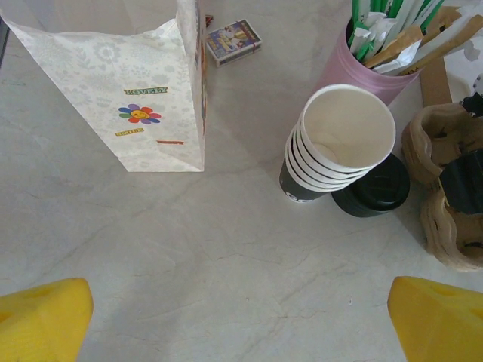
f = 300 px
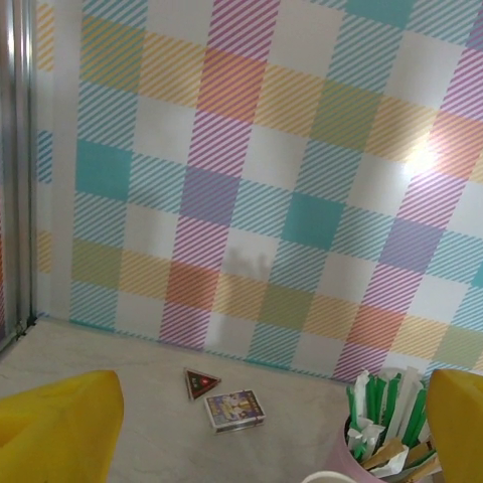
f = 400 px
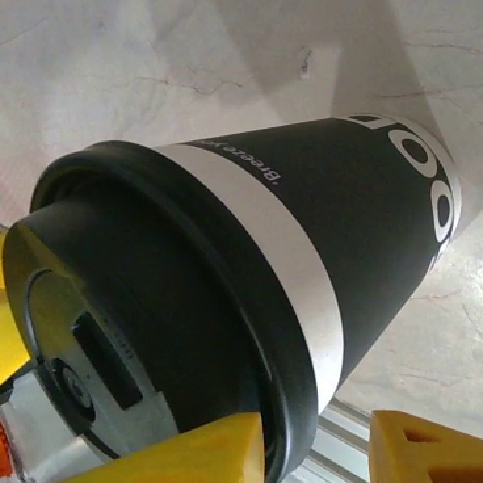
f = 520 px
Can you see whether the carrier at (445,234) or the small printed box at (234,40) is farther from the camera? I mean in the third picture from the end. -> the small printed box
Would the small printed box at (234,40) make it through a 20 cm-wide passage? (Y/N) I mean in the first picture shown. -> Y
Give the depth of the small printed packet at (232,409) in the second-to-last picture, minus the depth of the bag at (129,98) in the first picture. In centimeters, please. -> 36.4 cm
